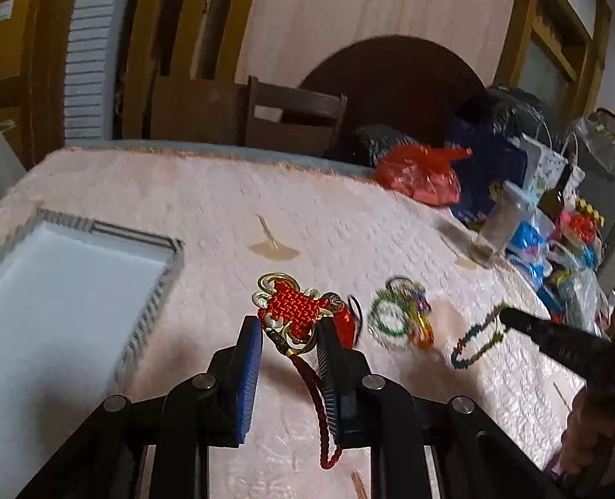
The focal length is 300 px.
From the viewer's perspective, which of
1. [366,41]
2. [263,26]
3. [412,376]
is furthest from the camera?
[366,41]

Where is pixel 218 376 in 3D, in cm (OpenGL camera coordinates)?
(-2.6, -3.8, -8.1)

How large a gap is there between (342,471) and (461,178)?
2.542 feet

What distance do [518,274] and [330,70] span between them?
3.516 feet

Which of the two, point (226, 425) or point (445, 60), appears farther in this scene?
point (445, 60)

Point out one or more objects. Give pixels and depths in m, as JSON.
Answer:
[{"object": "chevron-edged tray", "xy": [148, 312], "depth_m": 0.226}, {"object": "red knot ornament", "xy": [292, 309], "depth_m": 0.132}]

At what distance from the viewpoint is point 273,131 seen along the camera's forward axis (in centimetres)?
101.2

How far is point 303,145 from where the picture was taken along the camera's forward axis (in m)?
1.08

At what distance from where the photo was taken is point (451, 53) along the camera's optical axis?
1.14 meters

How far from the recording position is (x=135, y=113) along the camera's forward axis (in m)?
0.92

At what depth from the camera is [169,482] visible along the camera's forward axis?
0.134 ft

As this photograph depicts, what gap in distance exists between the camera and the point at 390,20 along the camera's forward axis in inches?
41.31

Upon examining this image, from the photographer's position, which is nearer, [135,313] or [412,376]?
[135,313]

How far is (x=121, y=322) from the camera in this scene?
0.791 feet

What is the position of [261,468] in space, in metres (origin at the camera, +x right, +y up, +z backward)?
(-0.032, -0.167, -0.179)

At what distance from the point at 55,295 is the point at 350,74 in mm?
1296

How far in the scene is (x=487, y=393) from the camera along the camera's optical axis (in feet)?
0.94

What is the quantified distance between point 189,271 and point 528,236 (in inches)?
26.75
